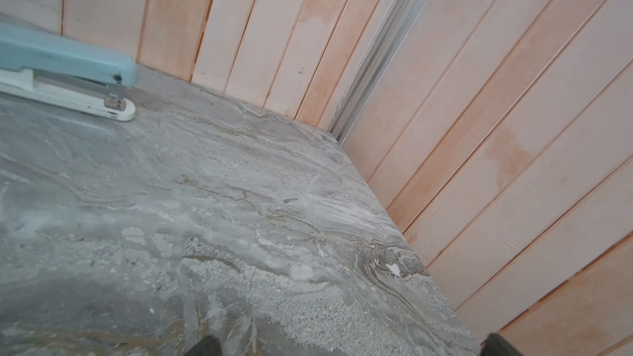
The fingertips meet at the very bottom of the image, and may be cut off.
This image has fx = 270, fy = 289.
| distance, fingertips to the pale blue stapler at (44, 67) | 29.3 centimetres |
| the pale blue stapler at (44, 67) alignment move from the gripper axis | 23.0 centimetres left, 7.9 centimetres up |
